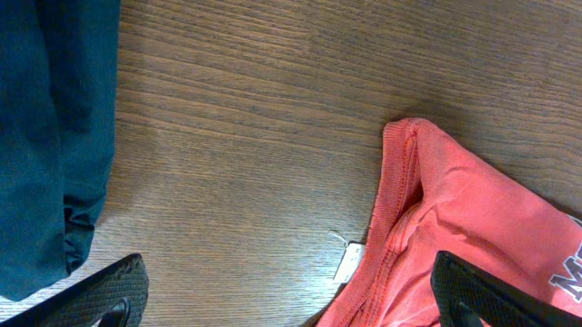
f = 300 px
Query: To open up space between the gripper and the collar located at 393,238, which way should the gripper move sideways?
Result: Left.
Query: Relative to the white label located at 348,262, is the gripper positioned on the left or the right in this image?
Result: Left.
